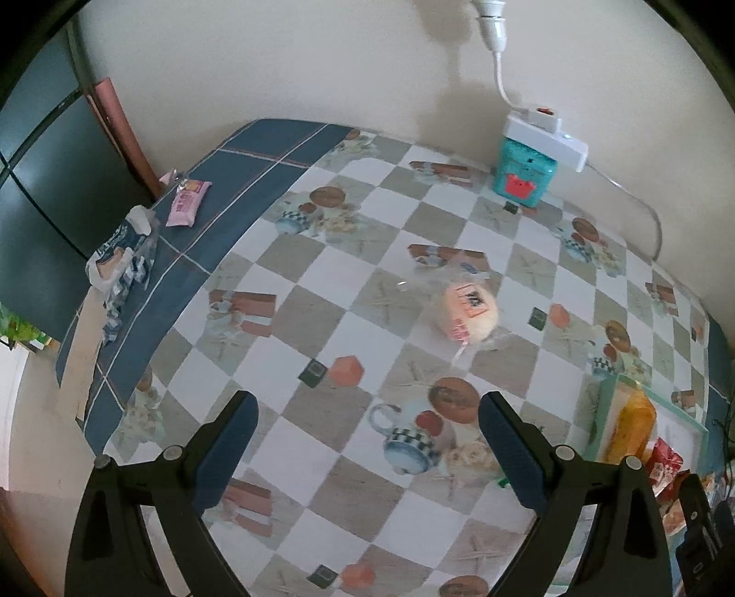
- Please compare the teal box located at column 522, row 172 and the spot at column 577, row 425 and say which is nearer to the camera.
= spot at column 577, row 425
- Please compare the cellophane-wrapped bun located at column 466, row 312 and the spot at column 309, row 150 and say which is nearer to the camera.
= cellophane-wrapped bun located at column 466, row 312
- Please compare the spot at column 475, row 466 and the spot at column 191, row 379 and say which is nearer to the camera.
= spot at column 475, row 466
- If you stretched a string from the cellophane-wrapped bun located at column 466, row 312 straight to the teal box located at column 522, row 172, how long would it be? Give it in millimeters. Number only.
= 231
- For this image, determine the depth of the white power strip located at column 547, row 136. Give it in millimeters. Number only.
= 241
